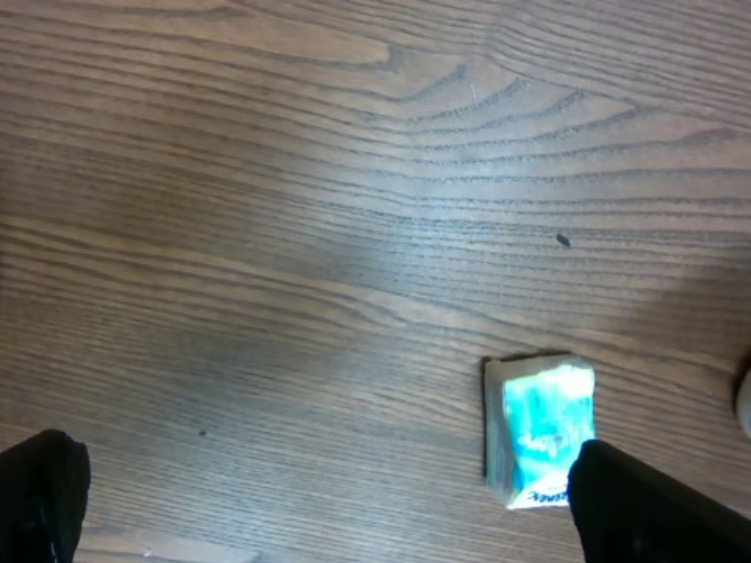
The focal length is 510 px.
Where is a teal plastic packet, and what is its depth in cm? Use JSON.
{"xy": [537, 388], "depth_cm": 24.9}
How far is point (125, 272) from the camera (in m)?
0.263
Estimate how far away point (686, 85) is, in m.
0.258
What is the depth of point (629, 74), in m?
0.256
